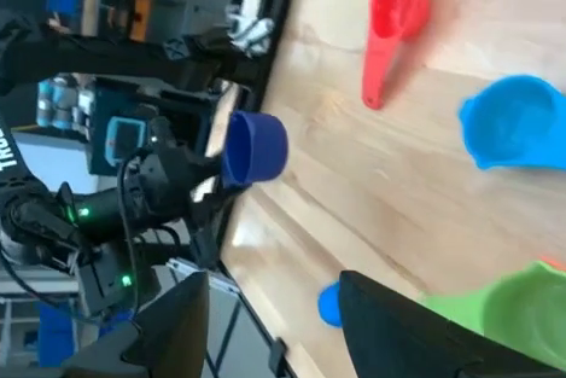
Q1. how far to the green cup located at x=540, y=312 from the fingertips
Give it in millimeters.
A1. Around 269 mm, I'd say.

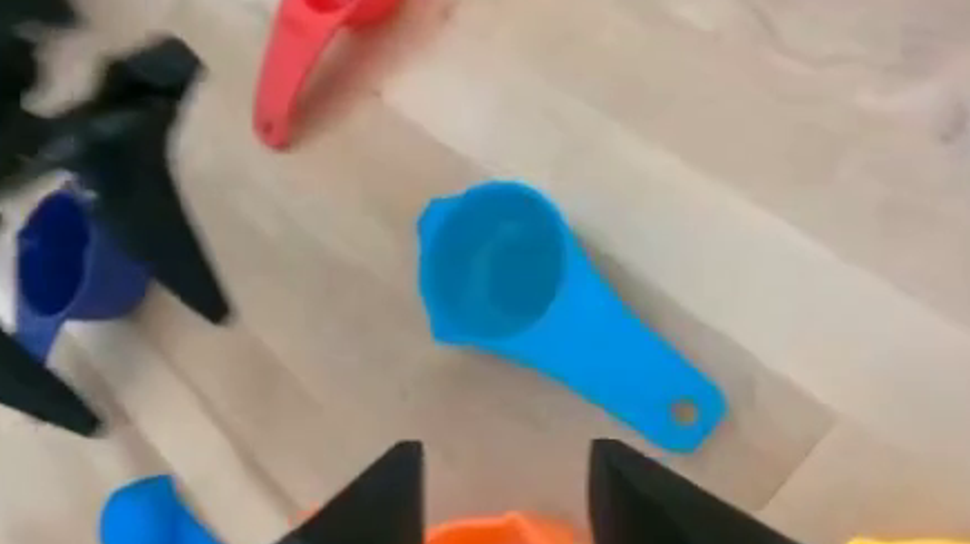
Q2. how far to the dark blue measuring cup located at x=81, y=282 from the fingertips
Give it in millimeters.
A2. Around 359 mm, I'd say.

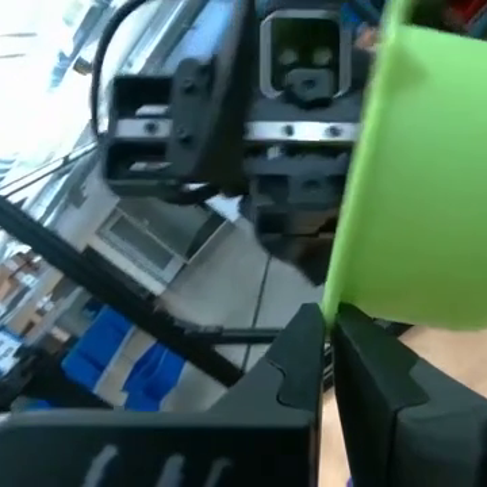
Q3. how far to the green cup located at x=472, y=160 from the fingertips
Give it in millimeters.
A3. Around 54 mm, I'd say.

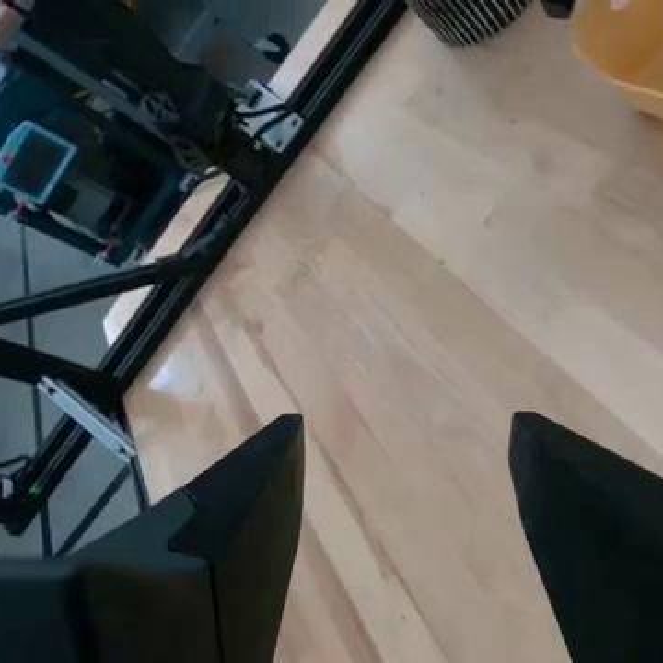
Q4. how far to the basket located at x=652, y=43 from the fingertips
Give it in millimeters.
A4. Around 446 mm, I'd say.

